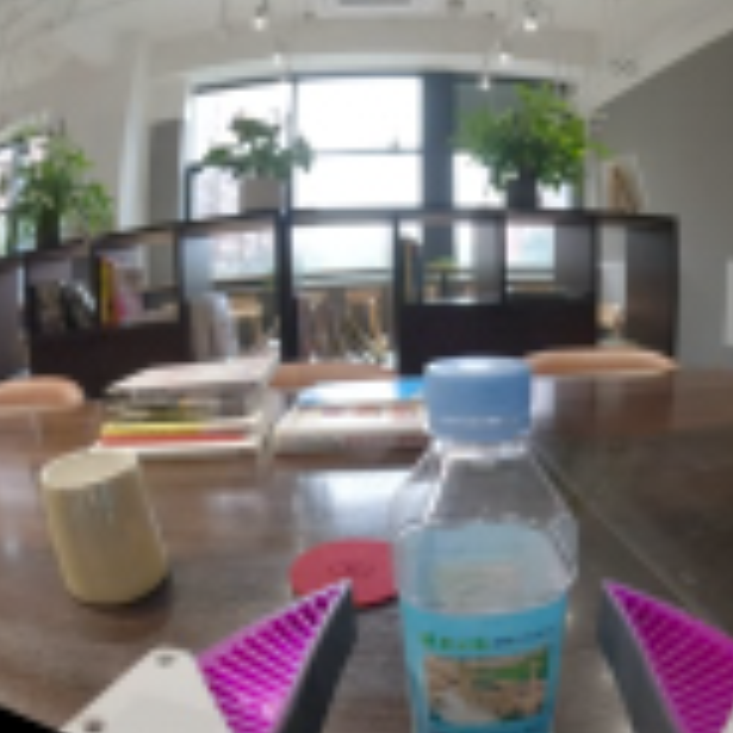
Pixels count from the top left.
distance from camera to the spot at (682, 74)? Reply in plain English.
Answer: The camera is 3.67 m from the spot at (682, 74).
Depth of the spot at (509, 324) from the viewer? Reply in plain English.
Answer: Looks like 1.78 m.
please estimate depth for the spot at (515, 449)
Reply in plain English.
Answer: About 0.15 m.
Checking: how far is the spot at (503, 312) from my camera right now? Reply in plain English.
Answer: Maybe 1.77 m.
